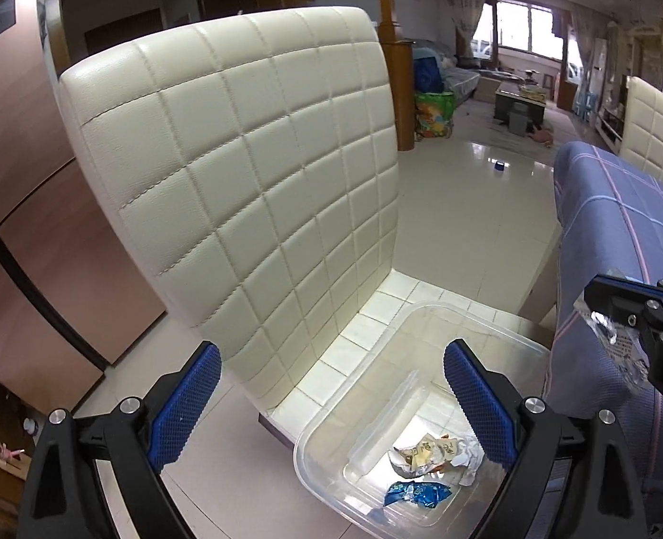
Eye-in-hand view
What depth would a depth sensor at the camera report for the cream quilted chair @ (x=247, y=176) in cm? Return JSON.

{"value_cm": 24.8}

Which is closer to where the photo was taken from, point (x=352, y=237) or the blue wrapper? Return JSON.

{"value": "blue wrapper"}

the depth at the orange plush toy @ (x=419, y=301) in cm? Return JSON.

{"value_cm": null}

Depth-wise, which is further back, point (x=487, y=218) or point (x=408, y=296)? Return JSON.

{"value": "point (x=487, y=218)"}

